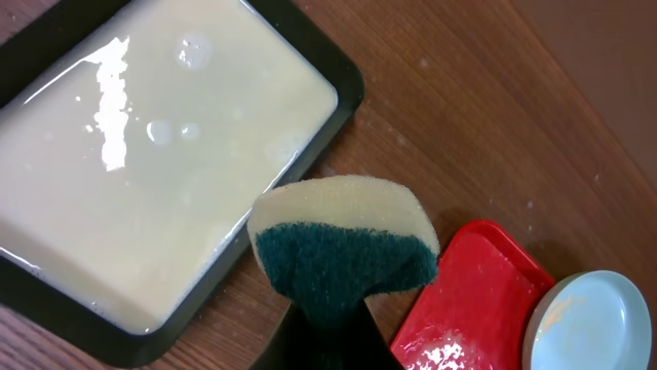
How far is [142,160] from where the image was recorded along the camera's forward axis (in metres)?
0.24

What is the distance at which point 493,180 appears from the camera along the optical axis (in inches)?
14.72

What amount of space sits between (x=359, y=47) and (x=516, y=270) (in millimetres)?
298

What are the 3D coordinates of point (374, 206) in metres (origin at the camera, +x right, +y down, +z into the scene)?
(0.011, 0.005, 0.084)

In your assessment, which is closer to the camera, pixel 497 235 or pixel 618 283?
pixel 497 235

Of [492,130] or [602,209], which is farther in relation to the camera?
[602,209]

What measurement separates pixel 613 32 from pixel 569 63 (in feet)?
0.38

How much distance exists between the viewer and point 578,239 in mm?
421

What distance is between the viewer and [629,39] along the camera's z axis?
48.8cm

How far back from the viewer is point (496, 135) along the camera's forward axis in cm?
38.0

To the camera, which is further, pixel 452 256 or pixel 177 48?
pixel 452 256

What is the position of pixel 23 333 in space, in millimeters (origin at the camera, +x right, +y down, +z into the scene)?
(-200, 96, 215)

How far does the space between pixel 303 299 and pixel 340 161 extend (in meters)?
0.23

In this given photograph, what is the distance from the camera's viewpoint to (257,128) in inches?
10.85

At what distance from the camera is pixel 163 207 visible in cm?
24.7

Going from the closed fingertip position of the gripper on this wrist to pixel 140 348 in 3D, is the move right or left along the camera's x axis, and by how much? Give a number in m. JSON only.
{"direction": "left", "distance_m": 0.125}

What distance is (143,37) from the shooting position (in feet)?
0.82

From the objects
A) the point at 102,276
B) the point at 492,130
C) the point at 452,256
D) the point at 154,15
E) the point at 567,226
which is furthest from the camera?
the point at 567,226

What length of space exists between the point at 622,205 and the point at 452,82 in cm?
32.3

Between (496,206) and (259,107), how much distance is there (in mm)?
278

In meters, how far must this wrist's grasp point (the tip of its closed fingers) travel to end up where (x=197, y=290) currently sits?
0.18

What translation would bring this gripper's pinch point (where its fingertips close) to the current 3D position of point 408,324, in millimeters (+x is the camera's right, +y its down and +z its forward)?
(76, 98, 223)

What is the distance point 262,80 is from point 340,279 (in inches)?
9.34

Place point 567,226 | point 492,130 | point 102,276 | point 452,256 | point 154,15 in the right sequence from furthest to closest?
point 567,226, point 492,130, point 452,256, point 154,15, point 102,276

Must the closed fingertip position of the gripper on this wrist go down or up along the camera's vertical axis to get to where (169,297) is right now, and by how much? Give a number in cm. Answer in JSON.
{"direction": "down", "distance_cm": 4.8}

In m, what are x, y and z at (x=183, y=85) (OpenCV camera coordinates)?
(-0.114, -0.078, 0.258)

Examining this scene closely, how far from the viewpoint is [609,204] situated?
0.45m
